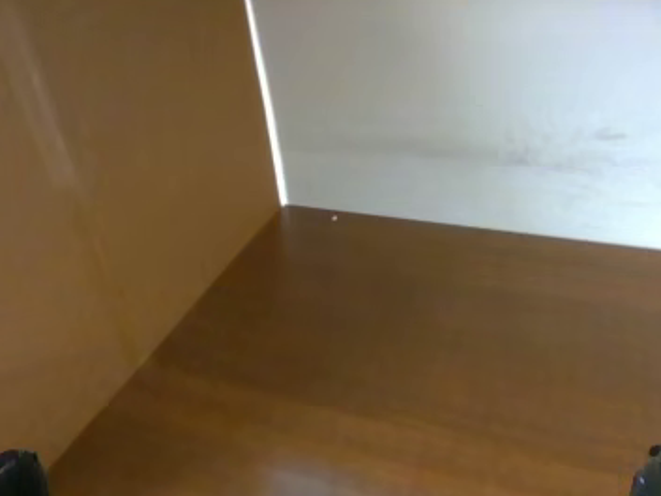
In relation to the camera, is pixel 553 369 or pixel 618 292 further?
pixel 618 292

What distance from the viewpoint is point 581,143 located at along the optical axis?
842 mm

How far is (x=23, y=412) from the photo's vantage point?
61.4 centimetres

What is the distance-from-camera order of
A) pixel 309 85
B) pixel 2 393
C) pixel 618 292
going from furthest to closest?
pixel 309 85, pixel 618 292, pixel 2 393

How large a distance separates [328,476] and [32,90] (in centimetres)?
47.2

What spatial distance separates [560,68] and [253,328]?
0.534m

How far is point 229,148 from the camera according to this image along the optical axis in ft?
3.012

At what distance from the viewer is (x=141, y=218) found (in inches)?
29.52

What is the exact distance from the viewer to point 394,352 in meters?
0.747

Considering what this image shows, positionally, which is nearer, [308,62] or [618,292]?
[618,292]

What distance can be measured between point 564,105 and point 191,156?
512mm

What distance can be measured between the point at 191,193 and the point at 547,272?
509 millimetres

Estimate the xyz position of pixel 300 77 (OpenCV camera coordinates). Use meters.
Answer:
(-0.046, -0.265, 0.957)

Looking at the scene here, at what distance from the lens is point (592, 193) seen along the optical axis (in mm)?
871

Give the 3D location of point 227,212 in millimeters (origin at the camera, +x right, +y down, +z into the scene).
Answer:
(-155, -53, 929)

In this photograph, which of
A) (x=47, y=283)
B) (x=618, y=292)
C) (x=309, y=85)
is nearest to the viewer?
(x=47, y=283)

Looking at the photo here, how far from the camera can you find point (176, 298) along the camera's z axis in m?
0.833

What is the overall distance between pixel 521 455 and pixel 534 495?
0.047 metres

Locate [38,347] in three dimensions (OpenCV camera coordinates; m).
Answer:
(-0.296, 0.101, 0.624)

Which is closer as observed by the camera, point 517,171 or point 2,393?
point 2,393

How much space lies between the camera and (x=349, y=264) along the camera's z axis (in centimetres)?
91.6

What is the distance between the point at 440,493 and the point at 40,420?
0.416m

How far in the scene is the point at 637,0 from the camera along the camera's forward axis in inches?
28.61
